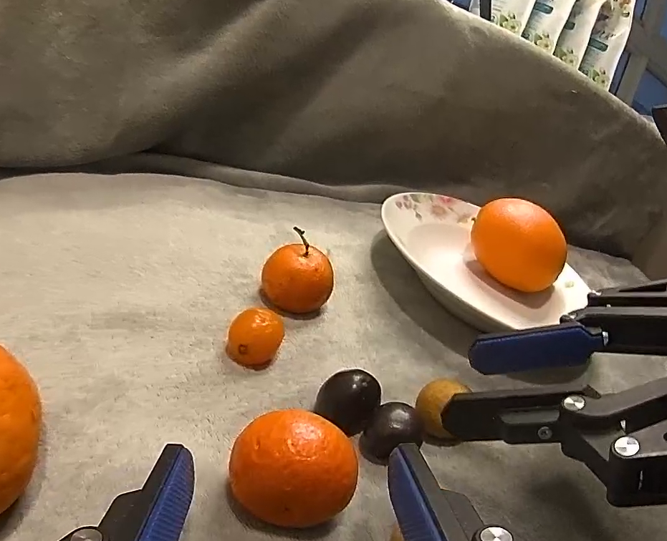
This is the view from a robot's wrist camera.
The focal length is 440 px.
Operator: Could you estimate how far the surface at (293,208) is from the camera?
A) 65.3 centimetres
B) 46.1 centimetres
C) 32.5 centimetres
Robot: C) 32.5 centimetres
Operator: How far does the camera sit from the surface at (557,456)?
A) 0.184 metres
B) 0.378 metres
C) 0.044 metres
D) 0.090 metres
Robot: A) 0.184 metres
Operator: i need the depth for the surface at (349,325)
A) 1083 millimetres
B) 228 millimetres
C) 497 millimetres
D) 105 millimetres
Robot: B) 228 millimetres
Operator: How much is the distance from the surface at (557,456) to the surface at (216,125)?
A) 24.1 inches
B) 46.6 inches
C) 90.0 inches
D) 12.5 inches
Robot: D) 12.5 inches
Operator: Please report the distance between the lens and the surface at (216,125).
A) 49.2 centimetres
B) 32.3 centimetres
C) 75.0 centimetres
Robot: B) 32.3 centimetres
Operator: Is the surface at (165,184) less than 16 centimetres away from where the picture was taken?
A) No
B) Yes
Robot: A) No
